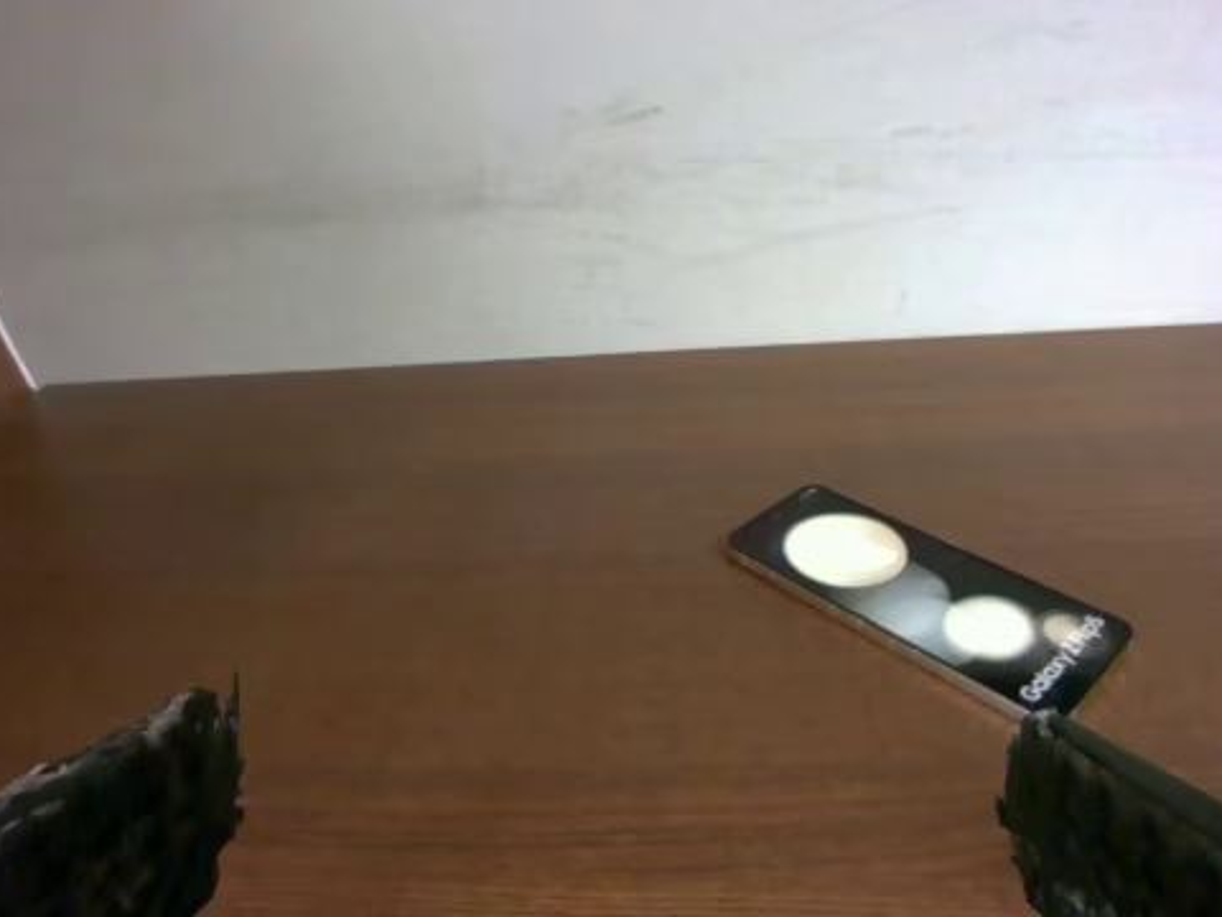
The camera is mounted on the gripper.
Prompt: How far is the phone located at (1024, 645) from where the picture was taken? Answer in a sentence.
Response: The camera sees the phone located at (1024, 645) at a depth of 0.334 metres.

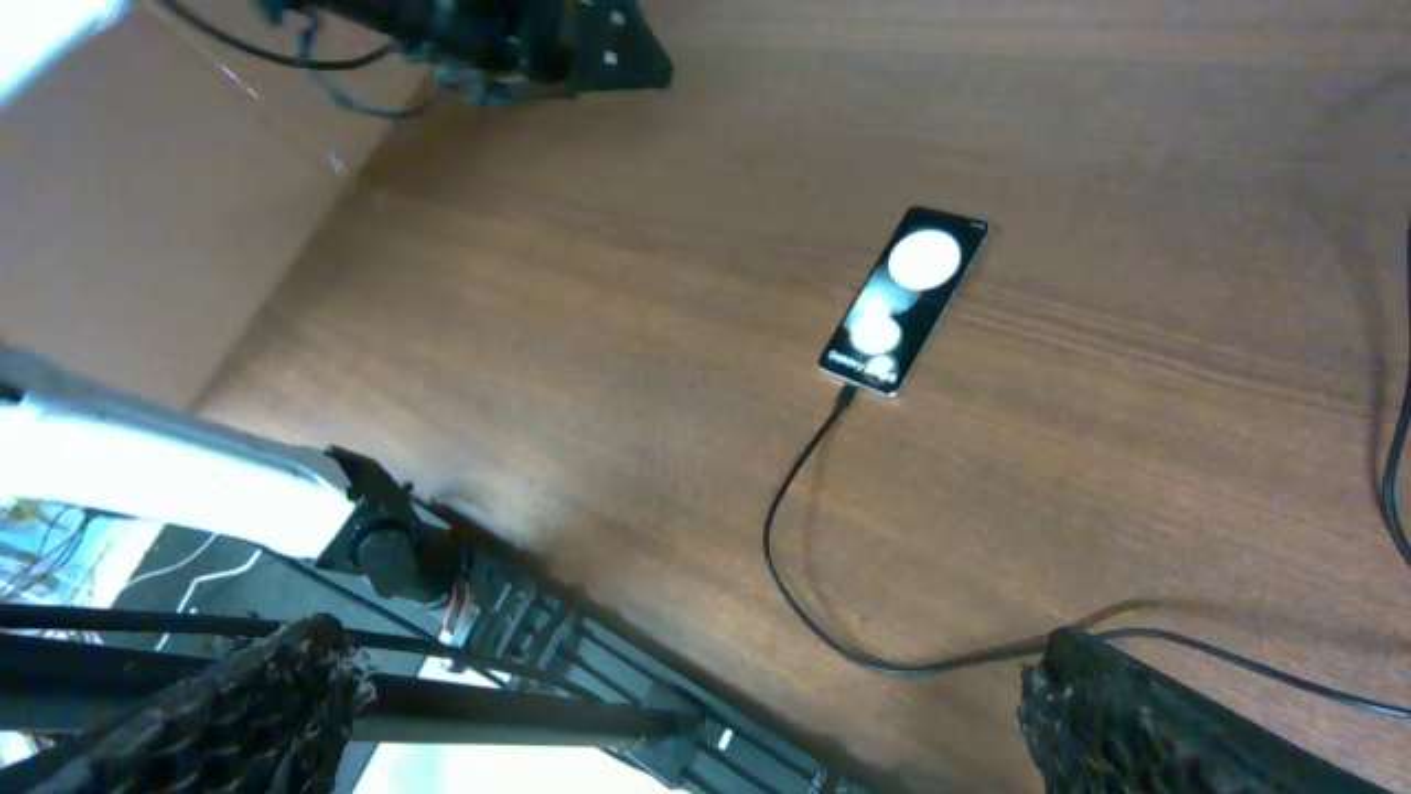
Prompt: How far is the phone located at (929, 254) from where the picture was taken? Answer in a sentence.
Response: The camera sees the phone located at (929, 254) at a depth of 0.585 metres.

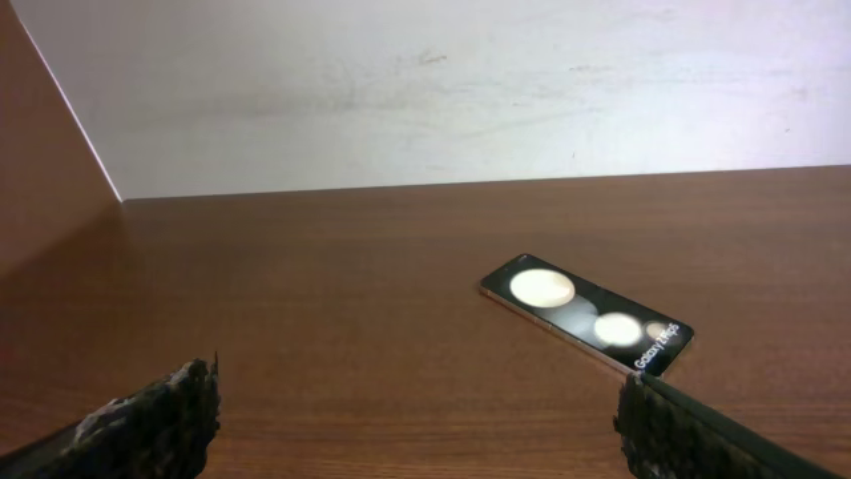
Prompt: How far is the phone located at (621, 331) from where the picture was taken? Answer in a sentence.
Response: The camera sees the phone located at (621, 331) at a depth of 0.340 metres.

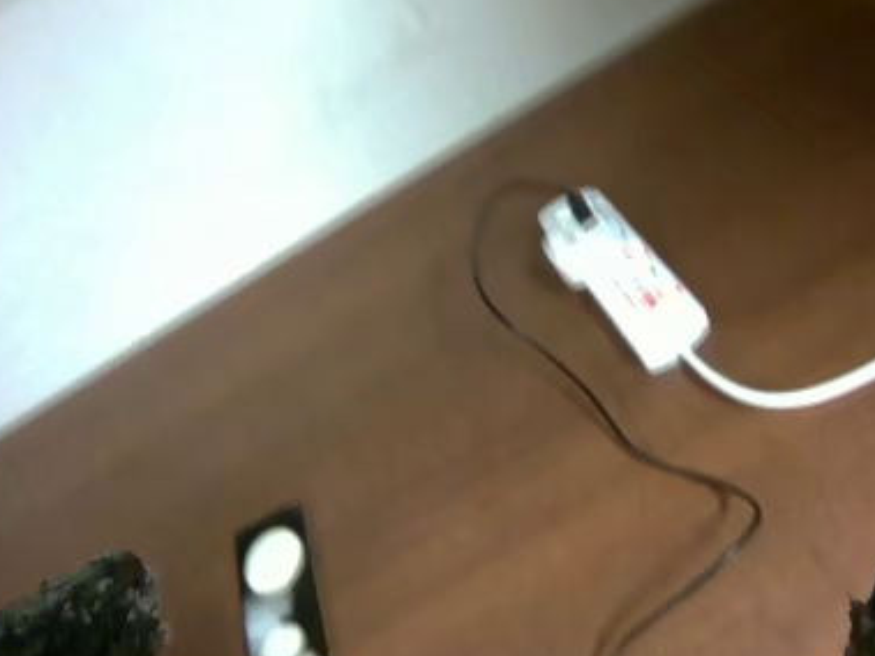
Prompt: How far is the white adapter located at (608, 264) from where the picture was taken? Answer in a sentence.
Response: The camera sees the white adapter located at (608, 264) at a depth of 0.663 metres.

